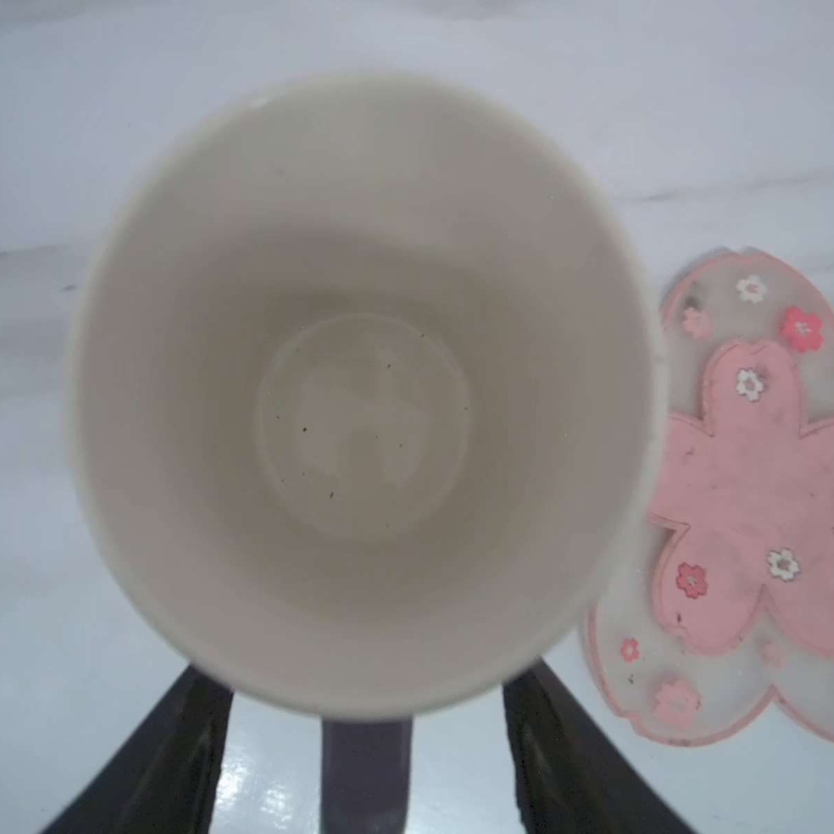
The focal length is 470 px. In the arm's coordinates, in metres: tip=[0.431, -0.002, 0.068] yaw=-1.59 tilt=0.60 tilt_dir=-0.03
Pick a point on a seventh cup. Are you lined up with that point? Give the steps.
Seventh cup: at (357, 397)
Going straight down, the gripper lands at: (364, 676)
Offset right in the image ~ -0.001 m
Offset up in the image ~ 0.061 m
Image right, in the arm's axes = (cos(yaw), sin(yaw)) = (cos(-1.59), sin(-1.59)) = (-0.019, -1.000)
Image up, in the arm's axes = (-sin(yaw), cos(yaw)) = (1.000, -0.019)
Move = offset right * image right + offset up * image up = -0.001 * (-0.019, -1.000) + 0.061 * (1.000, -0.019) = (0.061, 0.000) m
Goal = tip + move = (0.431, -0.002) + (0.061, 0.000) = (0.492, -0.002) m
Length of the move = sqrt(0.061**2 + 0.000**2) = 0.061 m
Lined up (within 0.02 m)? 0.061 >= 0.02, so no
